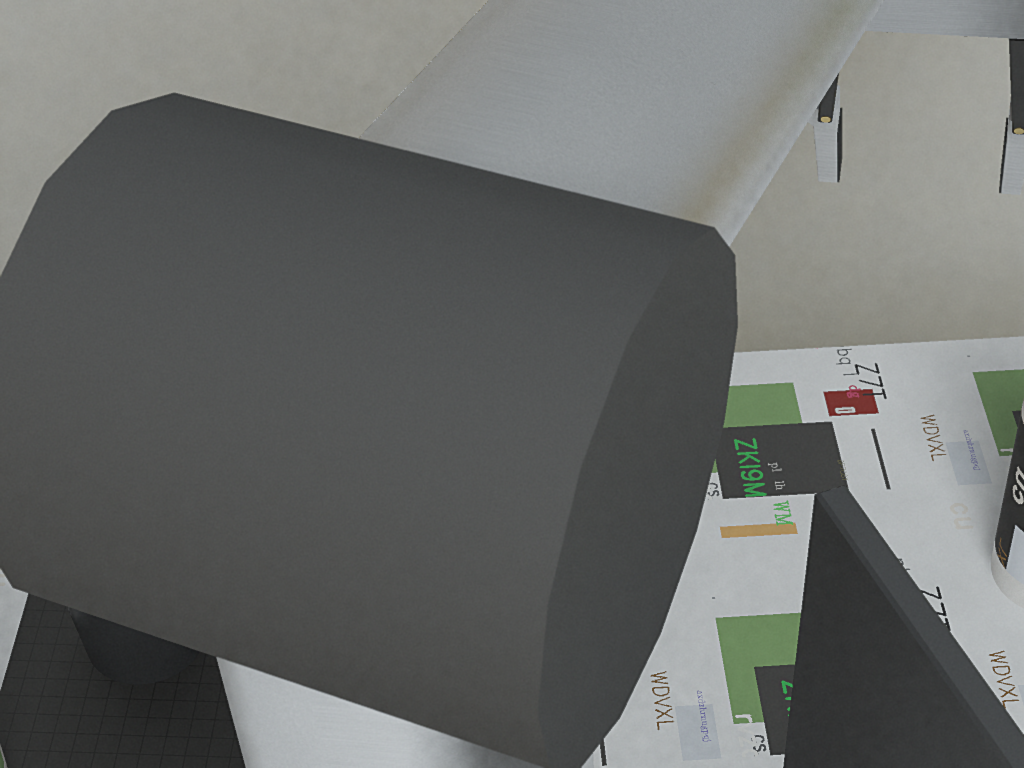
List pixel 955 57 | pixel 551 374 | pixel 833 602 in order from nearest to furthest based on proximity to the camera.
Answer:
pixel 551 374, pixel 833 602, pixel 955 57

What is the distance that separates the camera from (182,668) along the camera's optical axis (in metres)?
0.95

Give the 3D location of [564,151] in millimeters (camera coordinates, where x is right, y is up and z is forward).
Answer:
(11, 49, 445)

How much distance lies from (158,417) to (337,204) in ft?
0.17

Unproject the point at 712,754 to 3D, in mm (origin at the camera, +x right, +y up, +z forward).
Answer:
(86, -160, 915)

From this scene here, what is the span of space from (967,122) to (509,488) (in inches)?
43.94

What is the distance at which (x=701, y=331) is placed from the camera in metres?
0.42

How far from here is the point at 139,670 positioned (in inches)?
36.94

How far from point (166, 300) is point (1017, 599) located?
661 mm

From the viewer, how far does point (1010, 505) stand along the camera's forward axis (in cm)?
94.9

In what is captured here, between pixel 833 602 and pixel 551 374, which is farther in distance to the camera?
pixel 833 602

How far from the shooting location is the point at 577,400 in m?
0.37

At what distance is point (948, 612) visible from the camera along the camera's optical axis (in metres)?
0.97

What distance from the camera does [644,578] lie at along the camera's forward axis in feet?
1.41

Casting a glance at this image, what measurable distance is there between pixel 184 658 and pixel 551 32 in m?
0.53

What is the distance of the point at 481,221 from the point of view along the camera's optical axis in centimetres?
39.4

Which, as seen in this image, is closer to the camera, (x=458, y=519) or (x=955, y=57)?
(x=458, y=519)

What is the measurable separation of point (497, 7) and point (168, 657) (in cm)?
50.9

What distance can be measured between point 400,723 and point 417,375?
3.78 inches

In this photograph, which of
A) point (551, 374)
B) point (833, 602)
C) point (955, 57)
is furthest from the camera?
point (955, 57)

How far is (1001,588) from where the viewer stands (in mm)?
978

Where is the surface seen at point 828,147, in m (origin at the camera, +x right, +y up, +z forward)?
(0.152, 0.114, 1.021)
